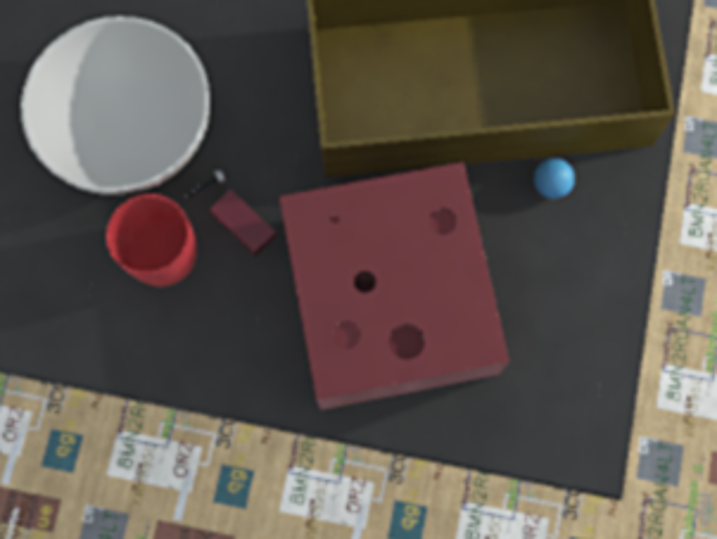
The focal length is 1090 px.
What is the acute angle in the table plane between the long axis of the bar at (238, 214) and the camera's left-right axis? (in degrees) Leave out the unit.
44
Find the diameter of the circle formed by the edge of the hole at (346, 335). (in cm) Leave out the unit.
2.6
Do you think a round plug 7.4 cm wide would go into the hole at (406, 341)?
no
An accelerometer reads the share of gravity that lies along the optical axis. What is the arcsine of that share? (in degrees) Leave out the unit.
76
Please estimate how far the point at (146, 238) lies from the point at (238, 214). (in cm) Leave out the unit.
9.8
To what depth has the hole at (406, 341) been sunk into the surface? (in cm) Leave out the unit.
1.1
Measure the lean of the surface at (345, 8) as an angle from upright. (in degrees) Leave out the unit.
0
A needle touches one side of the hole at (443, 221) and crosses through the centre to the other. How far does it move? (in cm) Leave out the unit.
2.7
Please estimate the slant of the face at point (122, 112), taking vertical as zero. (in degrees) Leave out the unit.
90
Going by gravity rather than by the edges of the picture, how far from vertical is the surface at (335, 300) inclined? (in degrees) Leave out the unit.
90
